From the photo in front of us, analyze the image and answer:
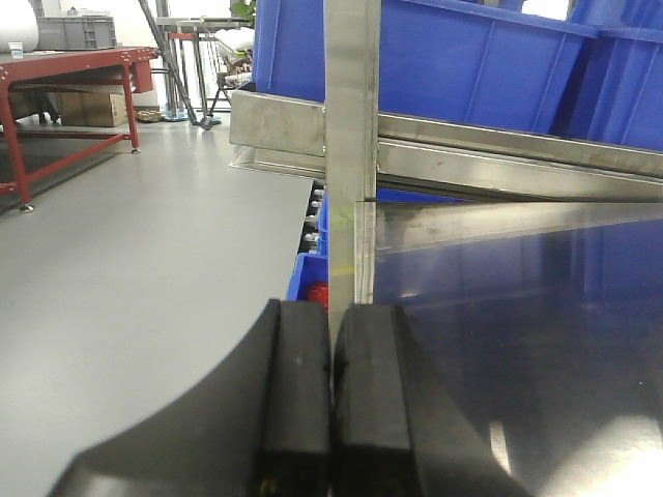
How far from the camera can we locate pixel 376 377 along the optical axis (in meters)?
0.088

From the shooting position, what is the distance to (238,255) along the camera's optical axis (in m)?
2.003

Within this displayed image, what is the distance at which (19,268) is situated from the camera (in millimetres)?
1932

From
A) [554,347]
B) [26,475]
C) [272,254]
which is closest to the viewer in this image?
[554,347]

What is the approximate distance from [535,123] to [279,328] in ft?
2.390

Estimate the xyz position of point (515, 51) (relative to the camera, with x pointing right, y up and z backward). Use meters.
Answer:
(0.265, 0.236, -0.702)

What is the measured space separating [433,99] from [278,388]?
69.6 cm

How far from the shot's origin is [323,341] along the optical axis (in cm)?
10.2

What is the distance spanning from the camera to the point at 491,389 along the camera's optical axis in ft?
1.016

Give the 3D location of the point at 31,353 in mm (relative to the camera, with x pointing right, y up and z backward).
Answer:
(-797, -355, -1433)

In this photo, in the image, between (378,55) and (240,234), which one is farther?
(240,234)

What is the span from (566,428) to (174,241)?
1999 mm

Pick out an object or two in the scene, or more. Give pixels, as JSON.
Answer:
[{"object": "red-framed table", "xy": [73, 92]}]

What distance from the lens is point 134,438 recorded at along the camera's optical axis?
0.067 meters

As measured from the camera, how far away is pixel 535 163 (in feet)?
2.121

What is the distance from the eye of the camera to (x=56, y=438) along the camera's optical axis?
1142 mm

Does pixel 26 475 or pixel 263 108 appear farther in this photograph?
pixel 26 475

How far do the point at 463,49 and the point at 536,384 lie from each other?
515mm
